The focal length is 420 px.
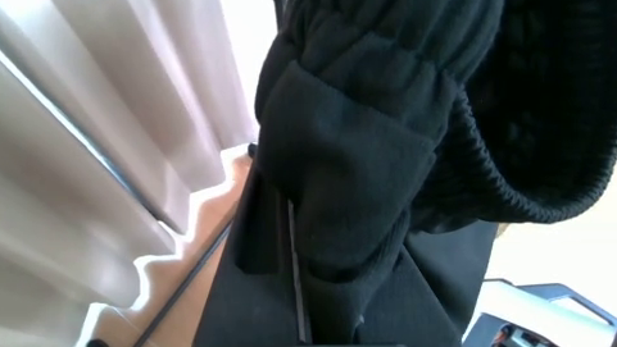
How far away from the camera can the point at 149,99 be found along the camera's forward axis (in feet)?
2.86

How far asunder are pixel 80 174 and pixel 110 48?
10.26 inches

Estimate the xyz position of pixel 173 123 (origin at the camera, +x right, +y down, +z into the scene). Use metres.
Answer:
(-0.324, -0.120, 0.971)

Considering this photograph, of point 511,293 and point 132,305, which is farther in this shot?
point 132,305

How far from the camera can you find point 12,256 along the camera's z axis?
0.75 metres

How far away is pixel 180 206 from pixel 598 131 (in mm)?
1148

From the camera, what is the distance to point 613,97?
0.486 feet

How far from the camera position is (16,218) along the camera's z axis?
71.0 cm

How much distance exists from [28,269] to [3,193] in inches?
8.64

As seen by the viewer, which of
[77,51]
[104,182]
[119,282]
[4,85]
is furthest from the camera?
[119,282]

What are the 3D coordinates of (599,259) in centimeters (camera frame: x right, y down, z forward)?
(80.1, 23.8, 123.0)

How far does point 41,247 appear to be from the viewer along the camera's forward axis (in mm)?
775

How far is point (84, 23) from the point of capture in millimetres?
656

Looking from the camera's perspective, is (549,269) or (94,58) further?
(549,269)

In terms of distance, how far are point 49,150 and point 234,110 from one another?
1.858 feet

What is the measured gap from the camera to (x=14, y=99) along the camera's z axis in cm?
58.8

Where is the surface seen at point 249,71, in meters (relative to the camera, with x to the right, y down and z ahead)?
(-0.156, -0.268, 1.076)

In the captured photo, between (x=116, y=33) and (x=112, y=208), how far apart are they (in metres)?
0.42

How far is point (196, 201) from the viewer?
4.320 ft

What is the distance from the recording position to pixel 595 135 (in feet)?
0.49

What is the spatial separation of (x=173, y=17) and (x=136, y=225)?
534 millimetres

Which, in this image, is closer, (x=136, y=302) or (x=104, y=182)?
(x=104, y=182)

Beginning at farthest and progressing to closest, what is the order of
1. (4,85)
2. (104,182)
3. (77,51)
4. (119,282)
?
1. (119,282)
2. (104,182)
3. (77,51)
4. (4,85)
